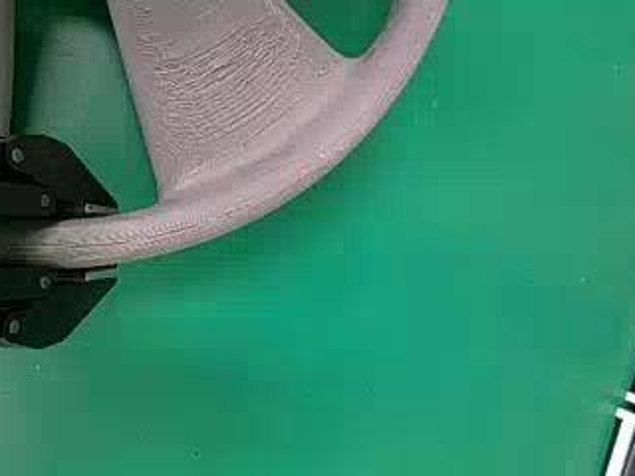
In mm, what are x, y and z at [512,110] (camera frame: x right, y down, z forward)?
(122, -81, 278)

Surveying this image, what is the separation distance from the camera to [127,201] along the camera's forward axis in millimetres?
179

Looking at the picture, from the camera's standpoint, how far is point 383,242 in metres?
0.244

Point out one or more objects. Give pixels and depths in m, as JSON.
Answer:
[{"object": "wheel", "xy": [195, 219], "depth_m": 0.130}]

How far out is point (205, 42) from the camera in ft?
0.478

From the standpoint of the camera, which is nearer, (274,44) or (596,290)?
(274,44)

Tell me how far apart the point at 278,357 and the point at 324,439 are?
60 millimetres

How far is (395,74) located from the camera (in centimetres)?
15.3

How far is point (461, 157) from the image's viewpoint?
0.861ft

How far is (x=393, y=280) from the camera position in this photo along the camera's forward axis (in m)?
0.251

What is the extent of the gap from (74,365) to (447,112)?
0.235 metres

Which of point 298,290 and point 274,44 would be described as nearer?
point 274,44

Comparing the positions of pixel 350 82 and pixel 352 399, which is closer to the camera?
pixel 350 82

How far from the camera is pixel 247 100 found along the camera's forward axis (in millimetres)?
152

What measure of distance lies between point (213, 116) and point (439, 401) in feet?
0.748

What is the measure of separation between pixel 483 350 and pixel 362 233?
127 mm

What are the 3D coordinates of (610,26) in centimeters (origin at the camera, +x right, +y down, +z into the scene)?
(20.4, -14.8, 31.2)

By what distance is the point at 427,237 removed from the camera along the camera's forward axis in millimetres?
258
